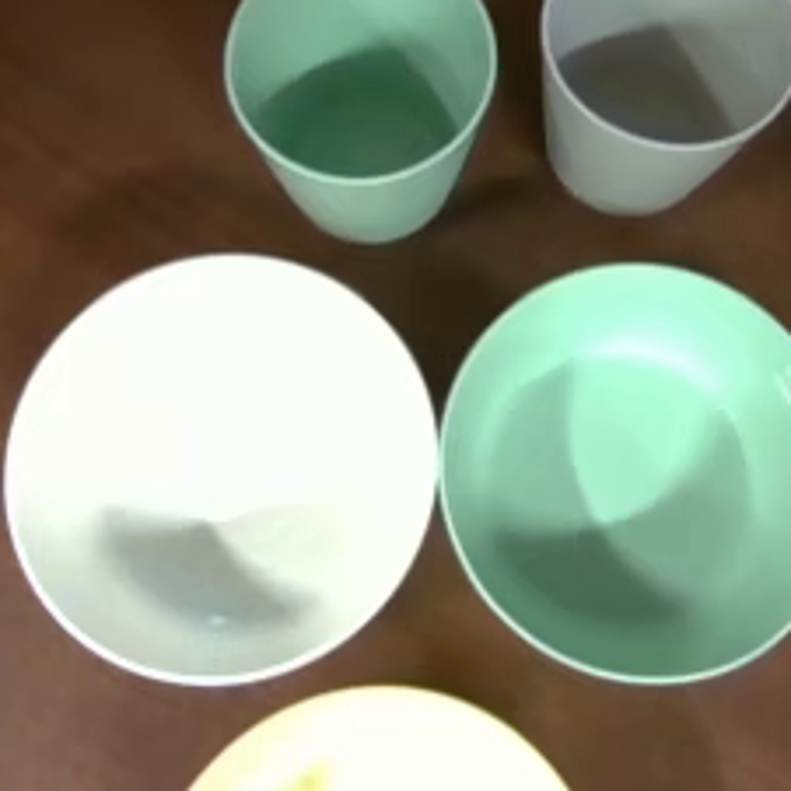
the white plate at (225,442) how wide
Around 0.12 m
